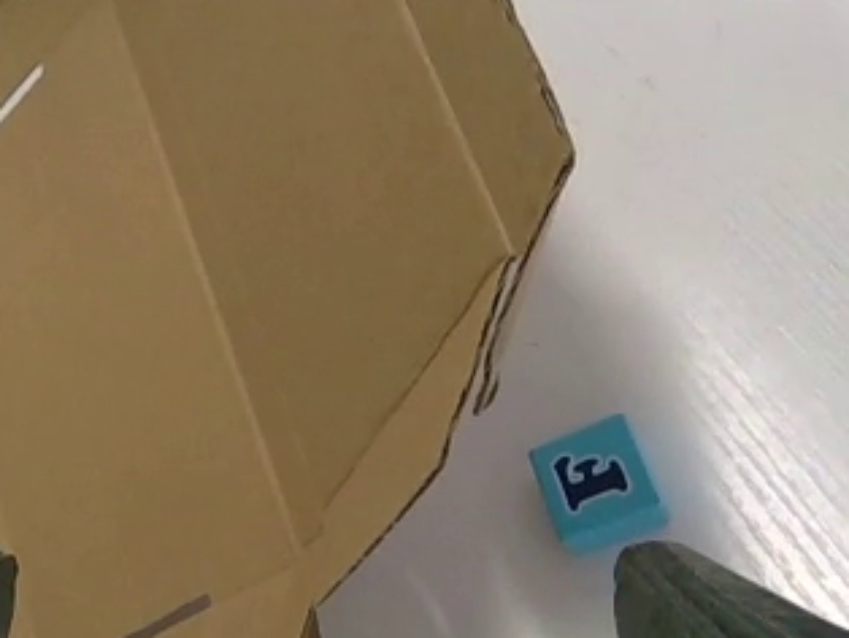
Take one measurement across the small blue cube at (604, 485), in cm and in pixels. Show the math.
Real span ~ 2.8 cm
Edge pixels: (550, 509), (647, 468)
Span in the image = sqrt((647 - 550)**2 + (509 - 468)**2) = 105 px
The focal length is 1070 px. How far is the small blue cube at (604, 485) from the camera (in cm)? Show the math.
Depth = focal length * real span / span in the image = 1070 * 2.8 / 105 = 28.5 cm
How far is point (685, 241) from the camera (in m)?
0.320
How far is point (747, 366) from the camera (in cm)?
29.9
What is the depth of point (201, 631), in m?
0.339
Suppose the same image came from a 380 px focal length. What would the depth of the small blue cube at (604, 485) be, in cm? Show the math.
Depth = focal length * real span / span in the image = 380 * 2.8 / 105 = 10.1 cm
